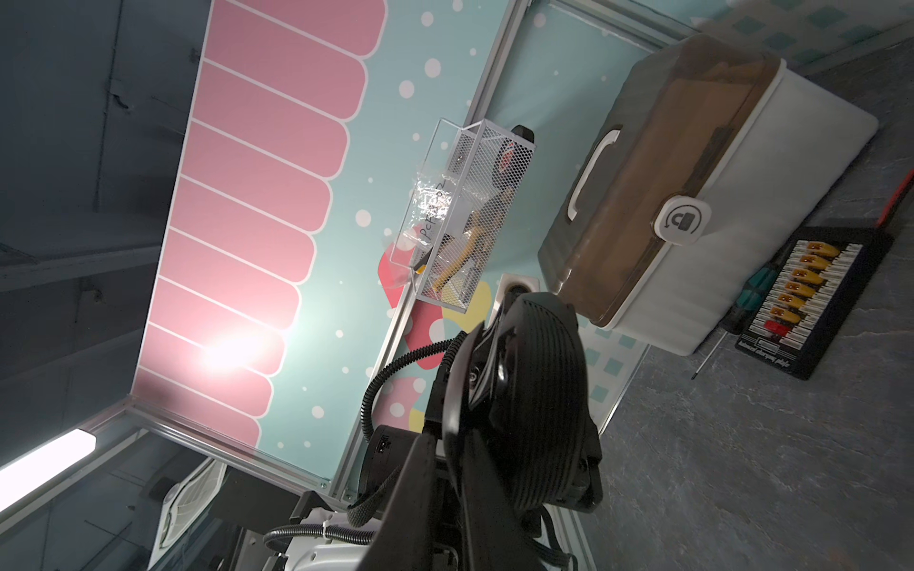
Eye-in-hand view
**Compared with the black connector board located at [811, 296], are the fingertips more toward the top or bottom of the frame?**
The fingertips are closer to the bottom edge than the black connector board located at [811, 296].

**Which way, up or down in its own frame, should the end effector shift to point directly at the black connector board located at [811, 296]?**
The gripper should go down.

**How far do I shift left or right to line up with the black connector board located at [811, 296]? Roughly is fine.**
Estimate: 36 centimetres to the right.

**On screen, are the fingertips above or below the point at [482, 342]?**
In the image, the fingertips are below the point at [482, 342].

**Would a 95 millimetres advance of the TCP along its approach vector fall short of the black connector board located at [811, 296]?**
yes

